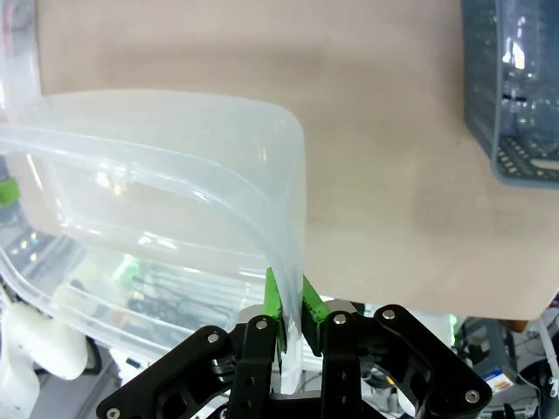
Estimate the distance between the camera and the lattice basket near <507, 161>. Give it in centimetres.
25.9
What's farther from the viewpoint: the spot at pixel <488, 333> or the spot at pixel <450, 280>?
spot at pixel <488, 333>
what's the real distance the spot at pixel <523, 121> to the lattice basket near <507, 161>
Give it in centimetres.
9.7
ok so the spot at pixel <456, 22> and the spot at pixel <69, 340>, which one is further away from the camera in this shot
spot at pixel <69, 340>
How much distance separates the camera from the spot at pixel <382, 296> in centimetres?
48.6
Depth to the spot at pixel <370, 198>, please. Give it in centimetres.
40.3
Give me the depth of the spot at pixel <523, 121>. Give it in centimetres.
29.4
